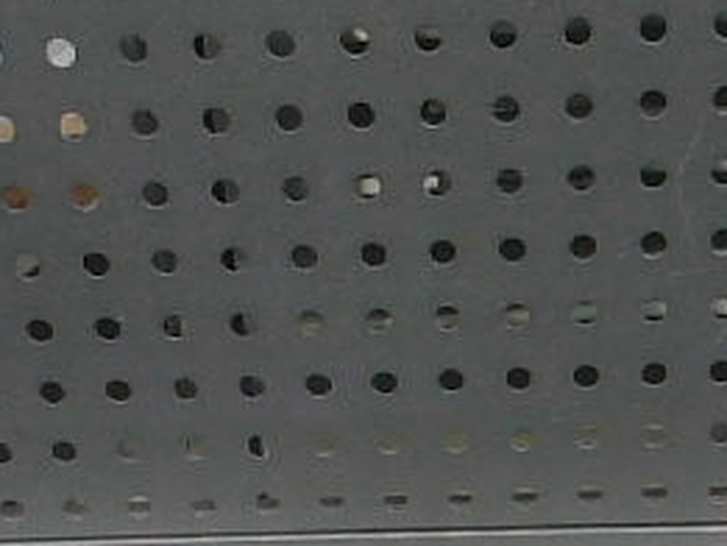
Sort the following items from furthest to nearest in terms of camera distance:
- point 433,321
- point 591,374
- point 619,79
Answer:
point 591,374, point 433,321, point 619,79

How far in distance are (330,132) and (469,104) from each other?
0.106ft

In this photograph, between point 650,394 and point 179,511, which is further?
point 179,511

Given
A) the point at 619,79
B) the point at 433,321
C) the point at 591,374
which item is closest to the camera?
the point at 619,79

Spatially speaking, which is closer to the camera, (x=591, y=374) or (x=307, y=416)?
(x=307, y=416)

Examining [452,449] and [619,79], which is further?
[452,449]

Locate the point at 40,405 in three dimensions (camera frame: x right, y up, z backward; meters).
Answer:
(-0.080, -0.033, -0.352)

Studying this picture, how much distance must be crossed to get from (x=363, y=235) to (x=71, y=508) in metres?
0.110

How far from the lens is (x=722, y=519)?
333 millimetres

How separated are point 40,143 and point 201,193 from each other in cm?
3.8

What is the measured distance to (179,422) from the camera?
0.348 metres

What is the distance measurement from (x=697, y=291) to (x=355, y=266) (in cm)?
8.1

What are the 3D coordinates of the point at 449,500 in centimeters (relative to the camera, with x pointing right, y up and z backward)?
(2.1, -5.7, -34.3)

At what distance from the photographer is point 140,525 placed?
1.179 feet

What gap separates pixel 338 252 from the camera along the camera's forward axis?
0.327 meters

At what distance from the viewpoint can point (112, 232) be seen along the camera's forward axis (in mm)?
333

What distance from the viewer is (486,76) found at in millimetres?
308

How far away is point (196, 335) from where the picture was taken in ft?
1.113

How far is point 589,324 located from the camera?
0.323 m

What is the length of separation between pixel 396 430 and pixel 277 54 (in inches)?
3.72

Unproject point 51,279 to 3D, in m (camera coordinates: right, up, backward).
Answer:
(-0.074, -0.002, -0.340)

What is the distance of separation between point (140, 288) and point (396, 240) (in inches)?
2.48

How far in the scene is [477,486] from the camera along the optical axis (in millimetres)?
341
